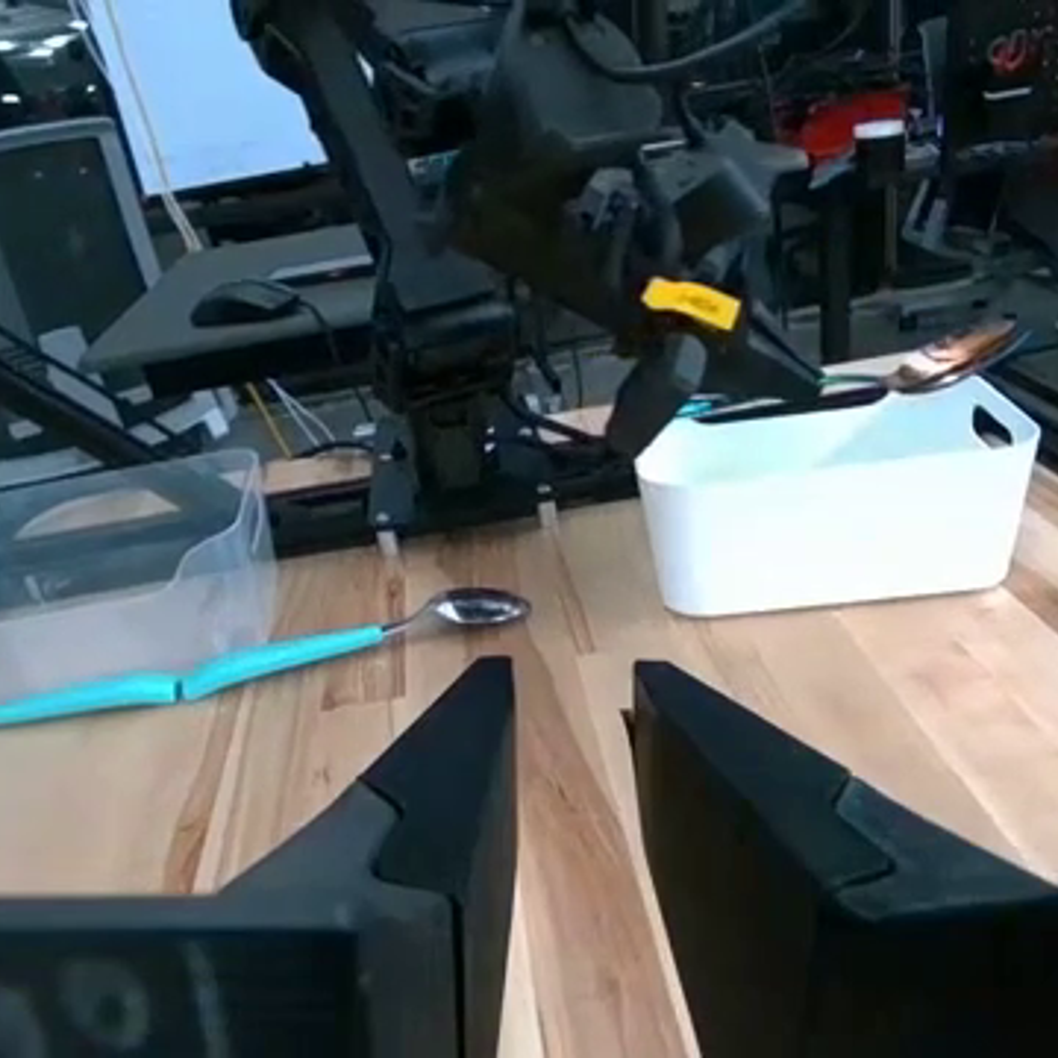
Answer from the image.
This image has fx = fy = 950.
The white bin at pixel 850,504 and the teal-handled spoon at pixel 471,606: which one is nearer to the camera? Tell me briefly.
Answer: Pretty sure it's the white bin.
